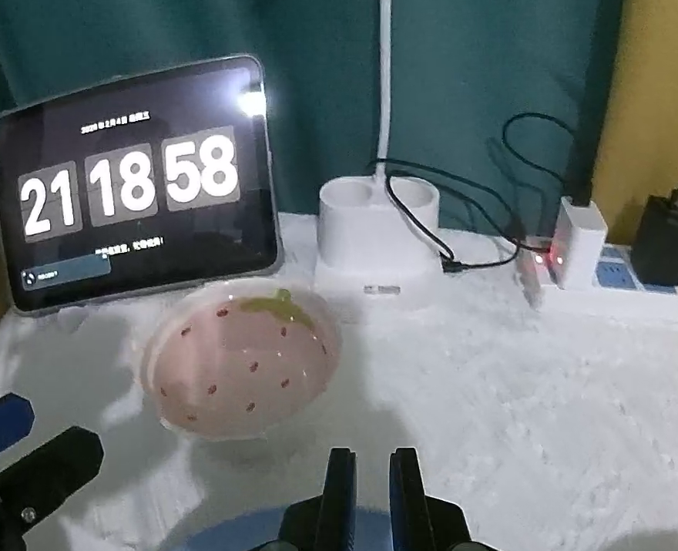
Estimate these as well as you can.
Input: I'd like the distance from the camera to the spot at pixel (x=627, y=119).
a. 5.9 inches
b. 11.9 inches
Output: b. 11.9 inches
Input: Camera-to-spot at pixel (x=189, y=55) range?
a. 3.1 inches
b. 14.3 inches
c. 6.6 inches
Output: b. 14.3 inches
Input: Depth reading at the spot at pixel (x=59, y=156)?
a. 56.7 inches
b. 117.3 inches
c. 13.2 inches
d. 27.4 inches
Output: c. 13.2 inches
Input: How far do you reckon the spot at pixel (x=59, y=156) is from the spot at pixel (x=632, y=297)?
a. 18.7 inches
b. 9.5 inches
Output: a. 18.7 inches
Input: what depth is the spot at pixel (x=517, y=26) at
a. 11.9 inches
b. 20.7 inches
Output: a. 11.9 inches
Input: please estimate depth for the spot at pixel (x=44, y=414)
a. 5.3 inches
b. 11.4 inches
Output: b. 11.4 inches
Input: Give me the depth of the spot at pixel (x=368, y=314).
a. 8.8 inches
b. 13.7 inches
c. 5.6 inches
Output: b. 13.7 inches
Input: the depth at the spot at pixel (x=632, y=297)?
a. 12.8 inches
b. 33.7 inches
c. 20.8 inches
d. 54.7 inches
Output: a. 12.8 inches
